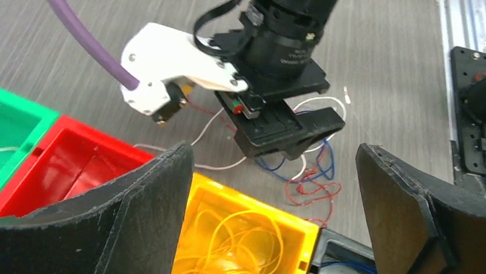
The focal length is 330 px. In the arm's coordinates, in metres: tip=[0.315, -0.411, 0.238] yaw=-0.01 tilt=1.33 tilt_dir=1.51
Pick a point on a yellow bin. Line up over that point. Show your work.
Yellow bin: pixel (247, 243)
Spot straight below the gripper: (252, 205)
Gap right in the picture ≈ 0.002 m
Gap up in the picture ≈ -0.025 m
Picture right, in the arm's axes = (cos(yaw), sin(yaw)) = (cos(-0.01), sin(-0.01)) = (1.000, -0.010)
Picture up, in the arm's axes = (-sin(yaw), cos(yaw)) = (0.010, 1.000)
Move = gap right × picture right + gap up × picture up = 0.002 × (1.000, -0.010) + (-0.025) × (0.010, 1.000) = (0.002, -0.025) m
Target = tip + move = (0.315, -0.411) + (0.002, -0.025) = (0.317, -0.436) m
Distance to move = √(0.002² + (-0.025)²) = 0.025 m
Lined up before moving (within 0.02 m)? 0.025 ≥ 0.02, so no
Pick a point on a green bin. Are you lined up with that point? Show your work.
Green bin: pixel (16, 117)
Spot straight below the gripper: (252, 205)
Gap right in the picture ≈ -0.219 m
Gap up in the picture ≈ 0.078 m
Picture right, in the arm's axes = (cos(yaw), sin(yaw)) = (cos(-0.01), sin(-0.01)) = (1.000, -0.010)
Picture up, in the arm's axes = (-sin(yaw), cos(yaw)) = (0.010, 1.000)
Move = gap right × picture right + gap up × picture up = -0.219 × (1.000, -0.010) + 0.078 × (0.010, 1.000) = (-0.218, 0.080) m
Target = tip + move = (0.315, -0.411) + (-0.218, 0.080) = (0.097, -0.331) m
Distance to move = √((-0.218)² + 0.080²) = 0.232 m
Lined up (within 0.02 m)? 0.232 ≥ 0.02, so no
